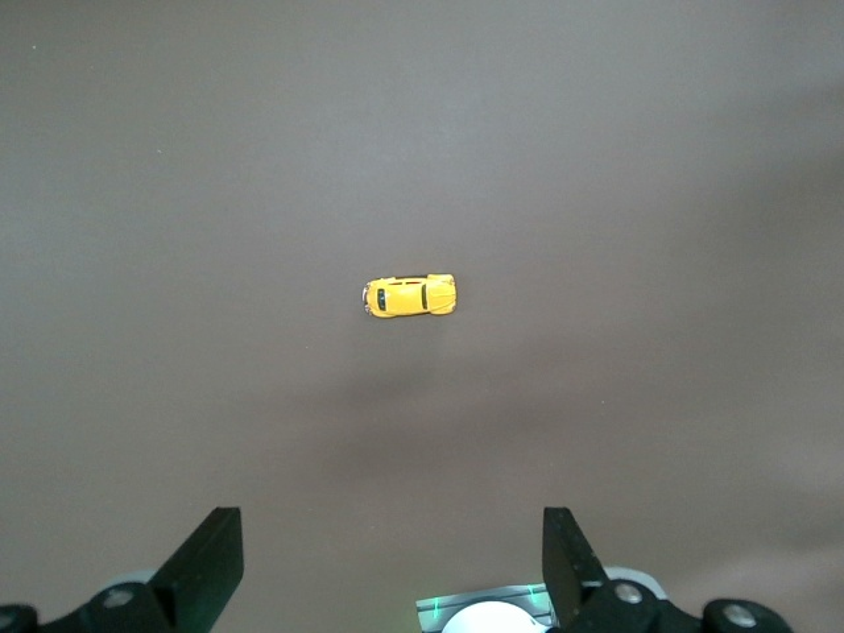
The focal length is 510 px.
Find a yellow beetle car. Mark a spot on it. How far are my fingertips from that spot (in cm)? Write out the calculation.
Where the fingertips would meet: pixel (393, 515), depth ≈ 16.4 cm
Yellow beetle car: pixel (391, 297), depth ≈ 59.2 cm
Forward = object depth − fingertip depth = 59.2 − 16.4 = 42.8 cm
Right of the fingertips ≈ -3.0 cm
Down from the fingertips ≈ -9.1 cm
Straight-line distance = √(forward² + right² + down²) = √(42.8² + (-3.0)² + (-9.1)²) = 43.9 cm
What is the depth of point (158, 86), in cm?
58.2
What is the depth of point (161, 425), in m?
0.653
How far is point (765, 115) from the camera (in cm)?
58.9
